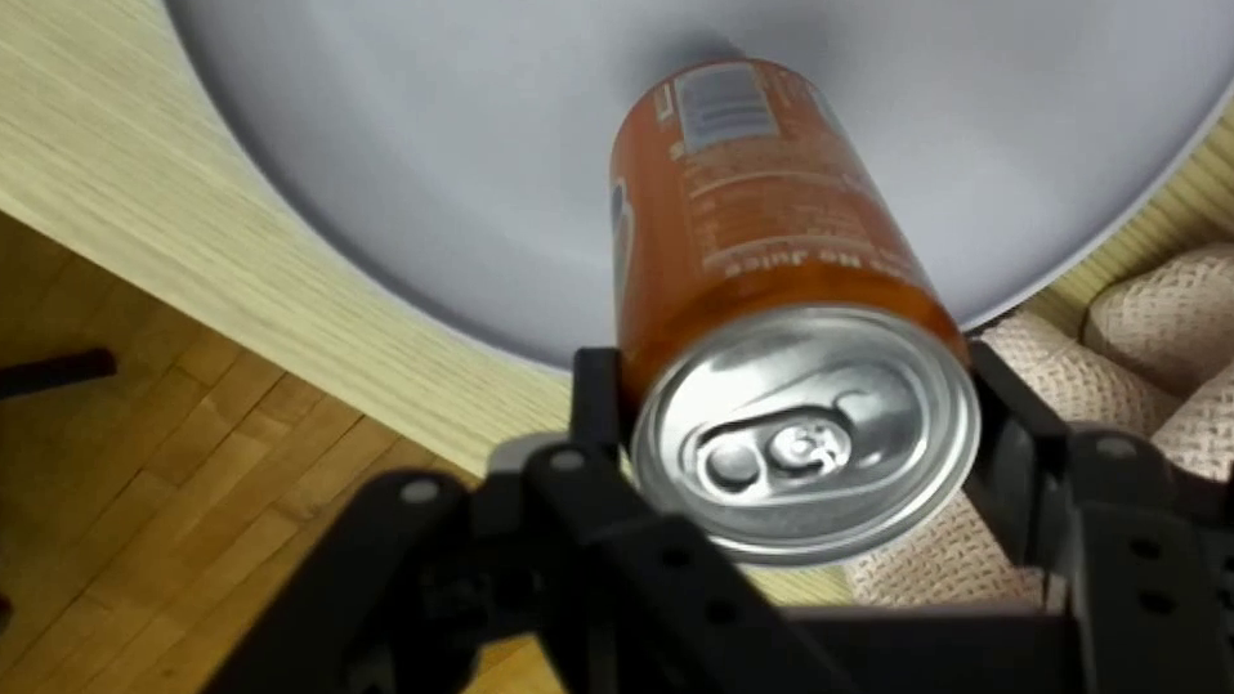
Is the orange soda can at pixel (x=799, y=386)'s width bigger than 4 inches? (yes/no)
No.

